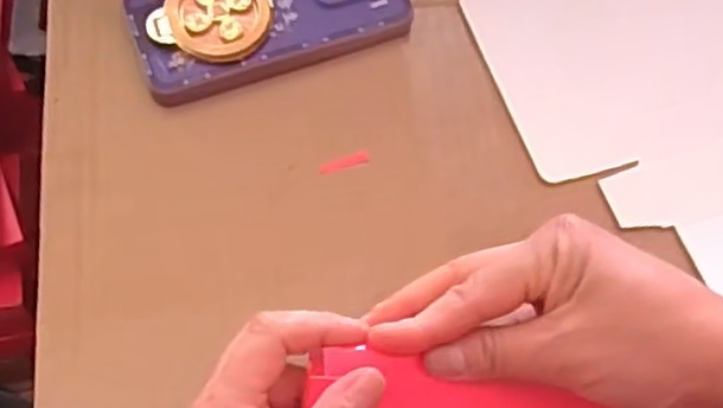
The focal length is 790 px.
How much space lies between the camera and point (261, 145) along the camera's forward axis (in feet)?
1.392

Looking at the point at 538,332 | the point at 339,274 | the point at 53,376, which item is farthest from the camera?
the point at 339,274

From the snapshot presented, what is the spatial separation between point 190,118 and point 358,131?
0.091 metres

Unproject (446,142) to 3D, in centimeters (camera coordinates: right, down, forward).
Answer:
(4.3, -3.2, 43.2)

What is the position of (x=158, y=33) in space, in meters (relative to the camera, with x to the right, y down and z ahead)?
(-0.111, -0.091, 0.429)

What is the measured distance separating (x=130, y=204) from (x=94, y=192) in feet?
0.066

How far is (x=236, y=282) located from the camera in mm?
394

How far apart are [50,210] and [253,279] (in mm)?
111

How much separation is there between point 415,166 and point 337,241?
59 mm

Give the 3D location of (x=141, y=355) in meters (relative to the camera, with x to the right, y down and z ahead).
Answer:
(-0.107, 0.073, 0.371)

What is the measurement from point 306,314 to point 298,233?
0.335ft

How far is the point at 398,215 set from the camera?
41.2 cm

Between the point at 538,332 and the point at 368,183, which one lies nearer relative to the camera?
the point at 538,332

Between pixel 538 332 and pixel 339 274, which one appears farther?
pixel 339 274

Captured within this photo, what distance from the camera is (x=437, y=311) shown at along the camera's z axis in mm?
307

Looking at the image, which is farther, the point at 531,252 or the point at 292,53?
the point at 292,53

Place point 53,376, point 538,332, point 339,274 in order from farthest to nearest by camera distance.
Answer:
point 339,274 > point 53,376 > point 538,332

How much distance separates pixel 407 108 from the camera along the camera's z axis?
1.445ft

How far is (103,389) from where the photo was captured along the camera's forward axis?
0.359 metres

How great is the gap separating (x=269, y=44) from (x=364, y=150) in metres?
0.079

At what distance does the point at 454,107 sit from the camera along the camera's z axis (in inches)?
17.41

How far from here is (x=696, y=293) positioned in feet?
0.928

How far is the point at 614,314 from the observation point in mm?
281
